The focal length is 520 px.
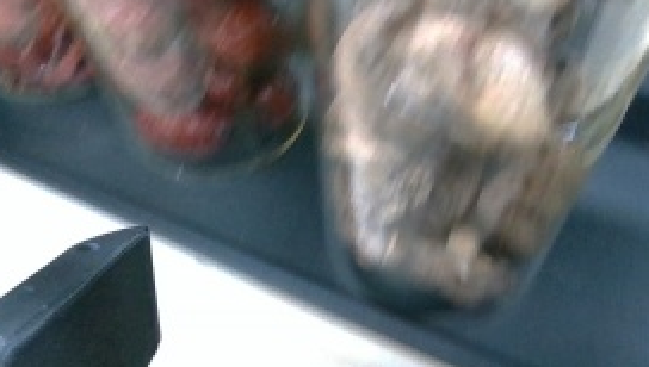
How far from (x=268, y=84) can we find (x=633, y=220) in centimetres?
12.0

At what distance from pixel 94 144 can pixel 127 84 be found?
0.044 m

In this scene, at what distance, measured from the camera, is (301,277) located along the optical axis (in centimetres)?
15.1

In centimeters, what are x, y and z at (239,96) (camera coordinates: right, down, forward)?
(-2.5, -2.6, 15.9)

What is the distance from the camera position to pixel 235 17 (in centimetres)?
14.2

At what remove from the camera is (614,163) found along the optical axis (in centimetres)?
16.8

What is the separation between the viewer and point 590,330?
5.19 inches

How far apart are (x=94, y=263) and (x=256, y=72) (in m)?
0.094

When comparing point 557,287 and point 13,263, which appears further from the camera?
point 13,263

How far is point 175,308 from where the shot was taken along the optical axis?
0.156 m

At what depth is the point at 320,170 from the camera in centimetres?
17.5

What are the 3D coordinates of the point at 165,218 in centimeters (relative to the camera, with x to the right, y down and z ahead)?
(-5.0, 1.1, 16.8)

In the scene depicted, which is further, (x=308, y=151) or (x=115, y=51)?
(x=308, y=151)

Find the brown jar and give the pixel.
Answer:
(461, 127)

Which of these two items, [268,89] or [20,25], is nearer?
[268,89]

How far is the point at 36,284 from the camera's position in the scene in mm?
70

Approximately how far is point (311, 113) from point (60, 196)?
0.303 ft

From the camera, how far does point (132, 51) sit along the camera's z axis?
14.3cm
